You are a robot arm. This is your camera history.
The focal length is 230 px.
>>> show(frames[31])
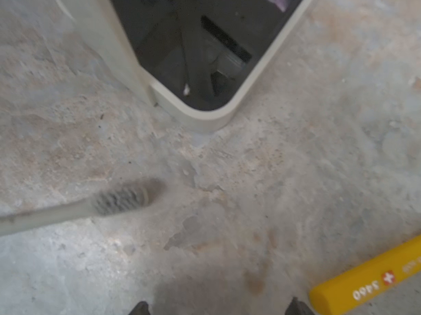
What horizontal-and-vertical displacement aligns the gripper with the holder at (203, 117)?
0.7 centimetres to the left, 6.8 centimetres up
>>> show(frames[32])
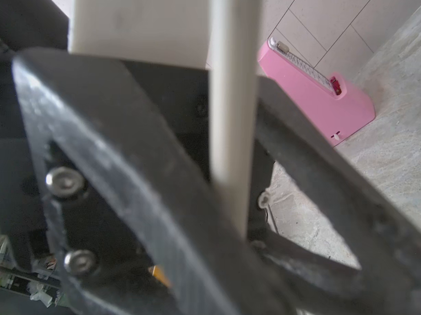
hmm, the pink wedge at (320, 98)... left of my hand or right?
Right
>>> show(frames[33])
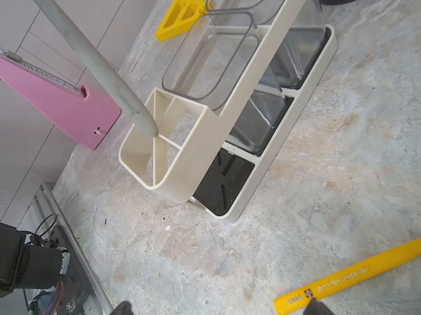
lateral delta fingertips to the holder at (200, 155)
1.7 centimetres to the left
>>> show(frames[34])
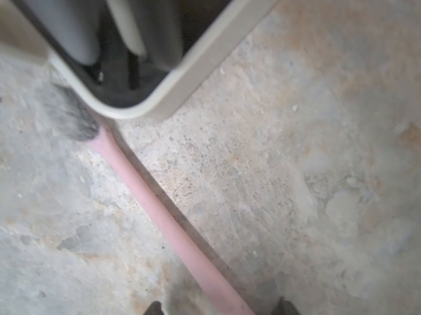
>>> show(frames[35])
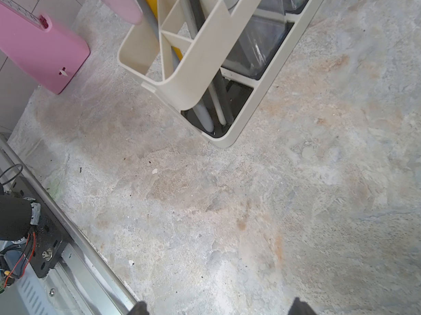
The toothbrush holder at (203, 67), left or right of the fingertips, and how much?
1.4 centimetres to the left
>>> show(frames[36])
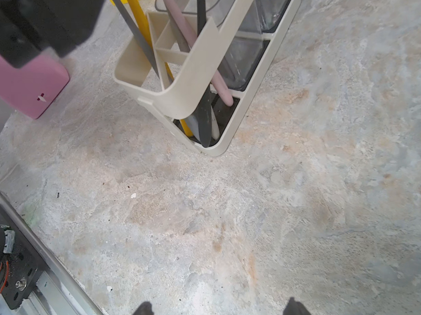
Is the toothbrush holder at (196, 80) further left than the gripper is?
Yes
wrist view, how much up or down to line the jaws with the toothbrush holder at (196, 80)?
7.2 centimetres up
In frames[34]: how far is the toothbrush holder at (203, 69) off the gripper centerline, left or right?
0.6 centimetres to the left
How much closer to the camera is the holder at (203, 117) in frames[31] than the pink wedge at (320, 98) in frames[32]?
29.0 centimetres
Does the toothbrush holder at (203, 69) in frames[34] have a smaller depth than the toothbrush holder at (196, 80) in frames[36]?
Yes
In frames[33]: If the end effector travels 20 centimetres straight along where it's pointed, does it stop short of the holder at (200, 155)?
No
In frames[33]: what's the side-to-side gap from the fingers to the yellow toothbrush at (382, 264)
11.9 centimetres to the right
